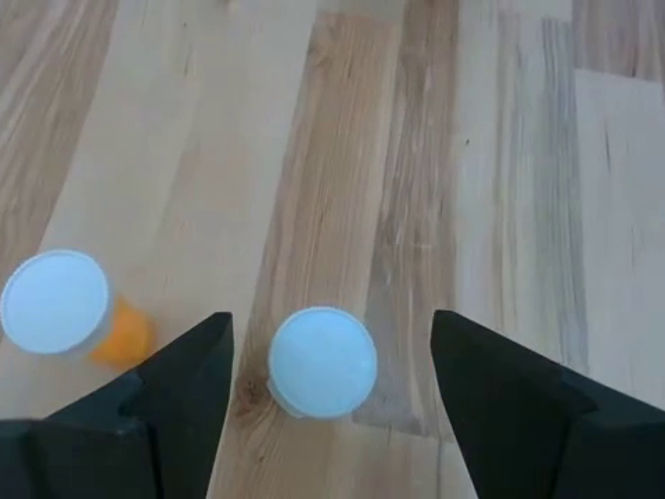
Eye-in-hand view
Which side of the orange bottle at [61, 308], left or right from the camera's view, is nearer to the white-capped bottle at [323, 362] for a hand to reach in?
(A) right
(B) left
A
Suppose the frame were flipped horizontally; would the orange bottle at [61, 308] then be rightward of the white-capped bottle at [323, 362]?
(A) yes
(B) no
A
